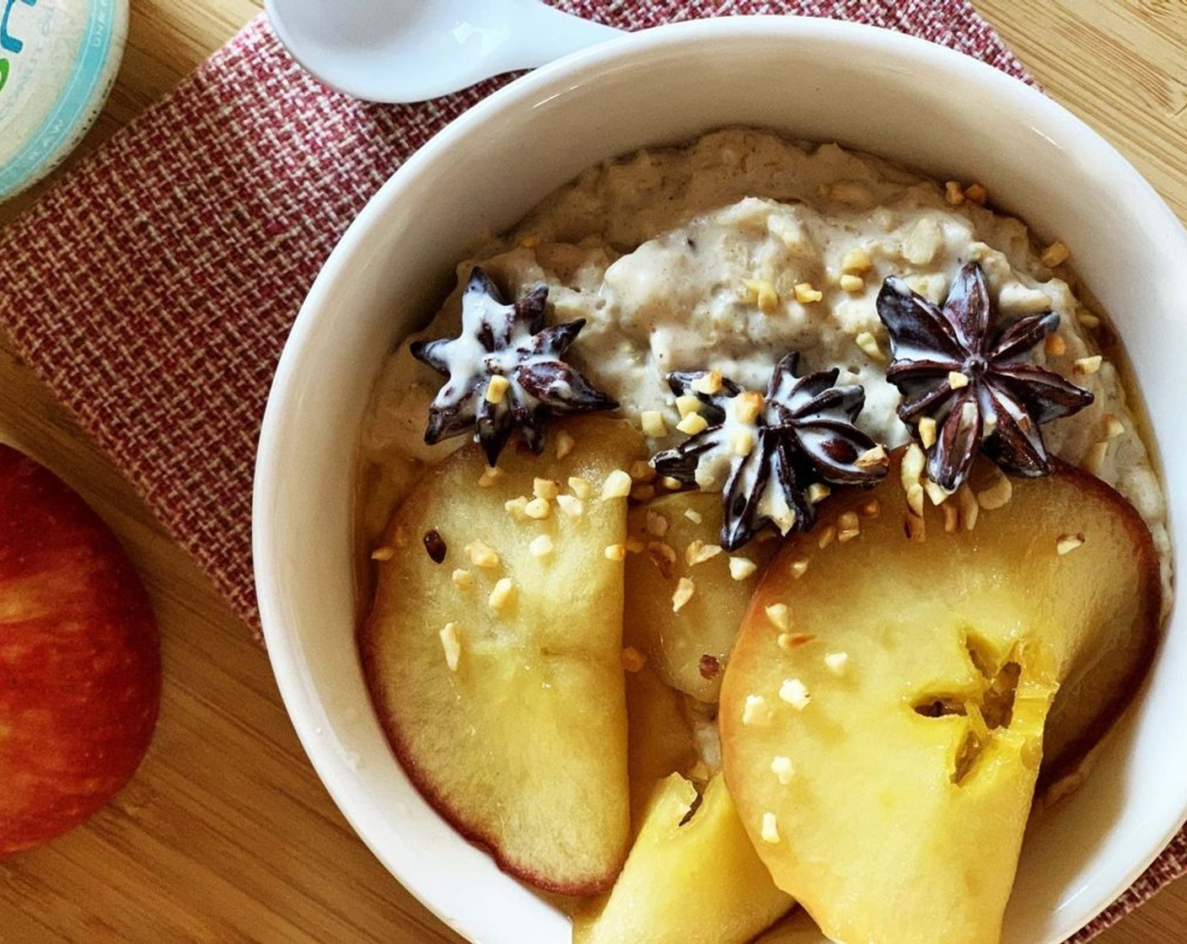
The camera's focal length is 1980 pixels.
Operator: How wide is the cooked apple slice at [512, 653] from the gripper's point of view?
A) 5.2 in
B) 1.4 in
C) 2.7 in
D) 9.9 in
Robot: B) 1.4 in
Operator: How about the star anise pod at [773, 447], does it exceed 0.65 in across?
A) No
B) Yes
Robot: B) Yes
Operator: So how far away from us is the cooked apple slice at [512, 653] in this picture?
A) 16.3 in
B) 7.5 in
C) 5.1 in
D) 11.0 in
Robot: D) 11.0 in
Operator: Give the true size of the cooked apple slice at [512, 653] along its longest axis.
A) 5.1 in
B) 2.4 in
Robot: B) 2.4 in
